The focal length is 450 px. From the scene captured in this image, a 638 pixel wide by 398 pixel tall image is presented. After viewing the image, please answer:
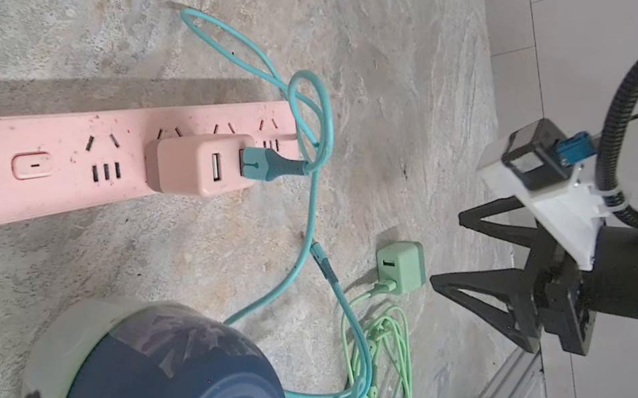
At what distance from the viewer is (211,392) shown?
151 mm

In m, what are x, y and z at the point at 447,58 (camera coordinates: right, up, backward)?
(0.152, 0.166, -0.605)

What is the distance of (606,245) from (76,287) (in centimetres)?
34.9

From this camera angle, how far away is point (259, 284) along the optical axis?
331 mm

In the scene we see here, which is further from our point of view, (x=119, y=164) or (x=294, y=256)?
(x=294, y=256)

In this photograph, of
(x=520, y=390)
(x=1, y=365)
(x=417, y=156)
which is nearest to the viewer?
(x=1, y=365)

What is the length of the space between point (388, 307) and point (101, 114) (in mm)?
338

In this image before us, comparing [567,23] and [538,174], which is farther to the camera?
[567,23]

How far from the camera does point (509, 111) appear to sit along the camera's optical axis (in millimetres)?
773

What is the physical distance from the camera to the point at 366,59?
0.454 m

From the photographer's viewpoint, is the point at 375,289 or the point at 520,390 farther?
the point at 520,390

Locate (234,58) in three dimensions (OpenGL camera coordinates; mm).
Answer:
(-61, 93, -308)

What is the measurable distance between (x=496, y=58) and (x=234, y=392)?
2.366 feet

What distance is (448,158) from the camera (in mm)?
600

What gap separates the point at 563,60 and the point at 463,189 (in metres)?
0.250

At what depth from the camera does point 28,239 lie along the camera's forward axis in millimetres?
198

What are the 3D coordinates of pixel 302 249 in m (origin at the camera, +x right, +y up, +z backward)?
(-0.016, -0.034, -0.342)

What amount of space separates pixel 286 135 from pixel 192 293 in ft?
0.387

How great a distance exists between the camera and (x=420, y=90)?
1.783 ft

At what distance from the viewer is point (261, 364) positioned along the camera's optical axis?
0.175m

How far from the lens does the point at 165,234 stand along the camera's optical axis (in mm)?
264

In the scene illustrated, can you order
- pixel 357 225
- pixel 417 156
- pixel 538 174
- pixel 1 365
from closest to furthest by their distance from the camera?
pixel 1 365, pixel 538 174, pixel 357 225, pixel 417 156

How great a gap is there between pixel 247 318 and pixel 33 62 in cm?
20.9
